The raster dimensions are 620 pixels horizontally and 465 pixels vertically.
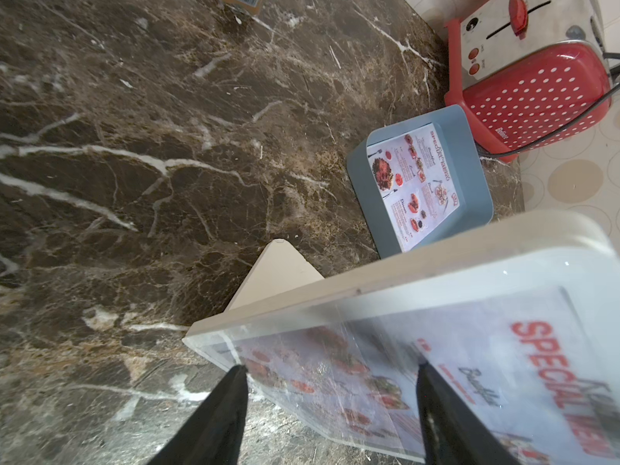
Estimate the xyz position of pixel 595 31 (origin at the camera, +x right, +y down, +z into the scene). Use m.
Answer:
(0.402, -0.265, 0.333)

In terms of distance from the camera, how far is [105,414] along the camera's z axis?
0.550ft

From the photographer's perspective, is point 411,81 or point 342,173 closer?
point 342,173

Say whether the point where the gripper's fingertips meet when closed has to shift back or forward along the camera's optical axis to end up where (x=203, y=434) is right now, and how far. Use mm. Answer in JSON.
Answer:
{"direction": "back", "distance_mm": 28}

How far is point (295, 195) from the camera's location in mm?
261

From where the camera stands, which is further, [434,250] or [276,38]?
[276,38]

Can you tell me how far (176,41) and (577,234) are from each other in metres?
0.274

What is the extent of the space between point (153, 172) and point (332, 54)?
243mm

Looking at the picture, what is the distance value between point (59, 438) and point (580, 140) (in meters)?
0.992

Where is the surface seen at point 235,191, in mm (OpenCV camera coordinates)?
(-63, -33, 228)

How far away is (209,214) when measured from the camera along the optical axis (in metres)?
0.214

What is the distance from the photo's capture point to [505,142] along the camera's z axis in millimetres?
486

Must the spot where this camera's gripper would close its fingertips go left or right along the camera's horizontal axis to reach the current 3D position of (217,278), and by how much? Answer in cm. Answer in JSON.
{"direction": "left", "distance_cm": 7.9}

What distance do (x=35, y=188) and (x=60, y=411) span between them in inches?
4.74

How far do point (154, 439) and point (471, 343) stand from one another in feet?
0.677

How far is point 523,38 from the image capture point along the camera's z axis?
35.3cm

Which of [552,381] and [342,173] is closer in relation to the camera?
[552,381]

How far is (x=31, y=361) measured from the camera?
0.508ft

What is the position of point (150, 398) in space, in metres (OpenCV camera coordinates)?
(-0.103, 0.102, 0.180)

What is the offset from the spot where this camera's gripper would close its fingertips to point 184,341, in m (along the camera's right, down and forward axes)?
(-0.094, 0.020, 0.092)

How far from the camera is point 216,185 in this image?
22.1 centimetres

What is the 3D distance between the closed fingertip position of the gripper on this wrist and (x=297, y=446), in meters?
0.184

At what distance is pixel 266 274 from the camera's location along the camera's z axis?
224mm

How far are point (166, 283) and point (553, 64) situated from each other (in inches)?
20.67

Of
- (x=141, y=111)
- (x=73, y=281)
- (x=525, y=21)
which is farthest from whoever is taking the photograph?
(x=525, y=21)

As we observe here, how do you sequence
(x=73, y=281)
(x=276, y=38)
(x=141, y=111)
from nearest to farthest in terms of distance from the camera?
(x=73, y=281) < (x=141, y=111) < (x=276, y=38)

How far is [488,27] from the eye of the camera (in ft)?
1.301
